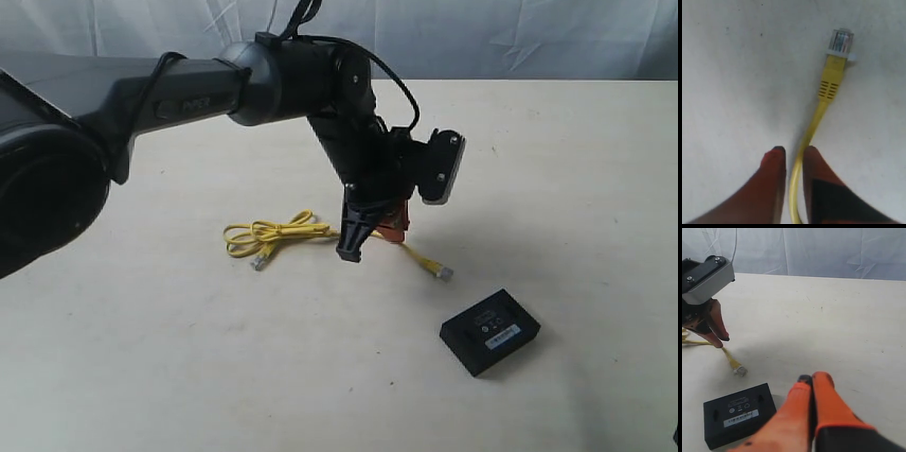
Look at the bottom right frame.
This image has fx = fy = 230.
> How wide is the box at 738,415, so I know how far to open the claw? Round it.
6 centimetres
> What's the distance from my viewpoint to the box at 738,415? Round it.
28 centimetres
